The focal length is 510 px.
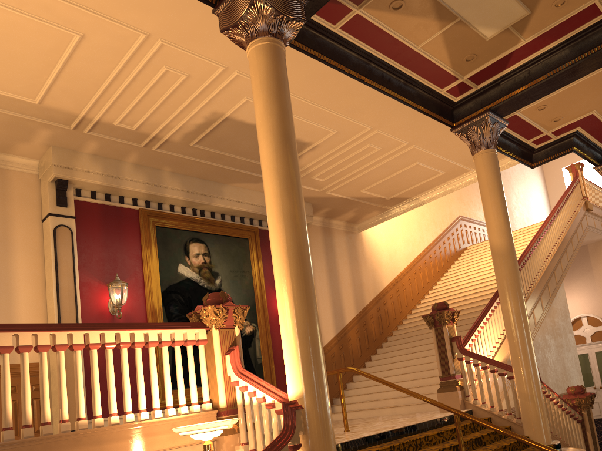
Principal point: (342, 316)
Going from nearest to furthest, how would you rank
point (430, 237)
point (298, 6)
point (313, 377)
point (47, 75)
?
point (313, 377) < point (298, 6) < point (47, 75) < point (430, 237)

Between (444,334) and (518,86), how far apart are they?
3793 mm

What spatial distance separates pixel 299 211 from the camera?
14.8ft

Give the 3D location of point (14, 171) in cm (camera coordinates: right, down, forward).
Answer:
(-498, -220, 774)

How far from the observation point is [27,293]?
297 inches

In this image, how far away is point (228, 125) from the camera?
306 inches

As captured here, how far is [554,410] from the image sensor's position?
25.6 ft

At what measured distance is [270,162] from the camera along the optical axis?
14.9ft

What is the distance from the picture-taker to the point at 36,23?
5308 millimetres

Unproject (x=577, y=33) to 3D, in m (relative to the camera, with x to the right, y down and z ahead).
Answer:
(3.00, -3.65, 6.60)

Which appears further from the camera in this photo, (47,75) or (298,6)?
(47,75)

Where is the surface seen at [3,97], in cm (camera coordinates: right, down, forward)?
(-424, -273, 637)

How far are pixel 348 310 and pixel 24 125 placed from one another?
298 inches

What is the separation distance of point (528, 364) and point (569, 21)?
4467 millimetres

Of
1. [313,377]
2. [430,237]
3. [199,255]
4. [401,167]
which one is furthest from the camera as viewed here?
[430,237]

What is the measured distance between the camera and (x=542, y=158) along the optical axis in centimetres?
1000

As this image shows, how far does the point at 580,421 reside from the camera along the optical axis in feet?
27.5

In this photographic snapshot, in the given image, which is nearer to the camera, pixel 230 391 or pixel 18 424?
pixel 230 391

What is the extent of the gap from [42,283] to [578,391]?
28.6 ft

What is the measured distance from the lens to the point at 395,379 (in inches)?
430

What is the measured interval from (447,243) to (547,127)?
24.5ft

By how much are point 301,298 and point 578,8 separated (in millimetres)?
5063

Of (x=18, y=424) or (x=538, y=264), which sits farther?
(x=538, y=264)
